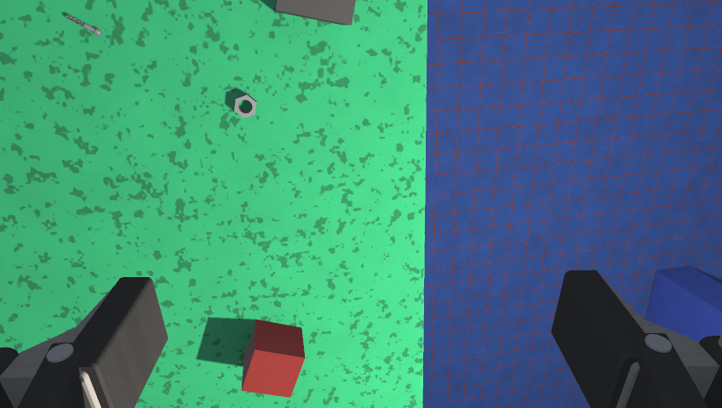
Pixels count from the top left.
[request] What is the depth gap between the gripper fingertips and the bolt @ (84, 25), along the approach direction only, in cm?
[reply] About 26 cm.
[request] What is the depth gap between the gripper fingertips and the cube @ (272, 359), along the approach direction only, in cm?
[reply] About 21 cm.
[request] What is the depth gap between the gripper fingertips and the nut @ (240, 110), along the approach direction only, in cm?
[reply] About 26 cm.
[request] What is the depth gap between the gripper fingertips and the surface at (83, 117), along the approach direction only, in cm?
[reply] About 25 cm.
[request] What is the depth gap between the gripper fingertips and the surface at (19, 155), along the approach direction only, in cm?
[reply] About 24 cm.
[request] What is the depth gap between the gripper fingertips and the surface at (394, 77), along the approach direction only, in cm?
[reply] About 30 cm.
